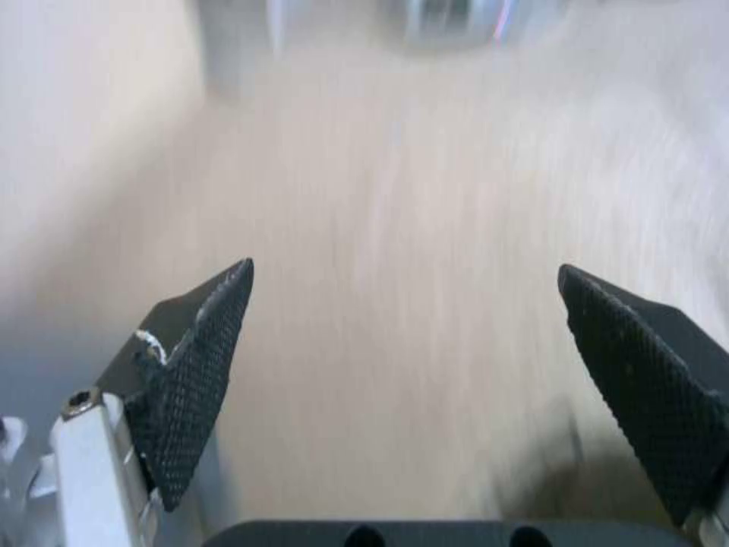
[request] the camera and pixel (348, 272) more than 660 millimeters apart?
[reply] Nope
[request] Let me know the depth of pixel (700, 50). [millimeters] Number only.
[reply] 551
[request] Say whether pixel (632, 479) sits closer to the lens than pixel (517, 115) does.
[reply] Yep
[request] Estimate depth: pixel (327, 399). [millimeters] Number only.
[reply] 390
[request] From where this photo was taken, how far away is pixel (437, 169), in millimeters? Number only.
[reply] 458
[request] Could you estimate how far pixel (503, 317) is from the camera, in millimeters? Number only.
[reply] 425
